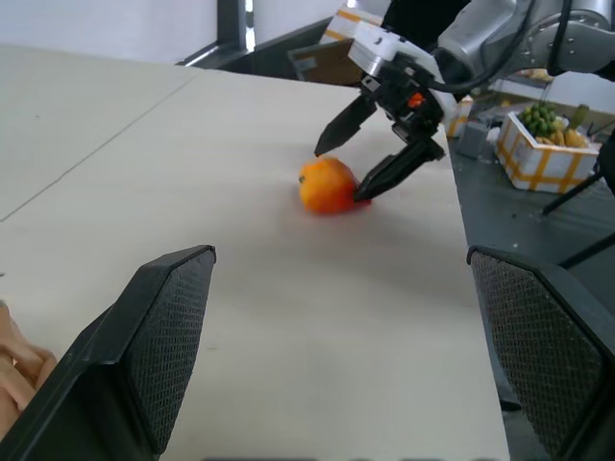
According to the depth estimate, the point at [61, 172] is 359 millimeters from the camera.
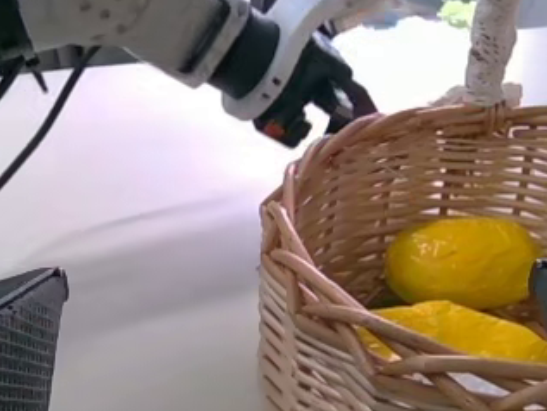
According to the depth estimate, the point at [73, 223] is 424 millimeters from the camera.
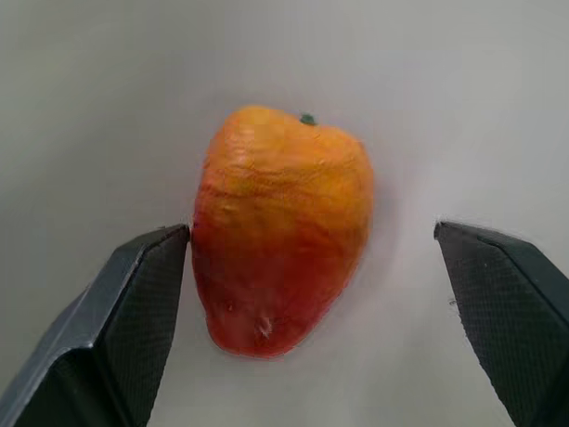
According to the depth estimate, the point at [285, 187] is 89 millimeters from the camera.
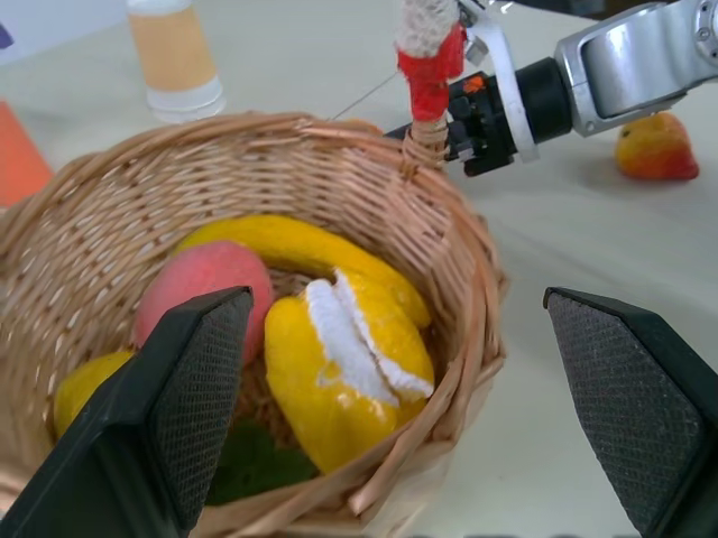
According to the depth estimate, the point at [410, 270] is 227 millimeters from the camera.
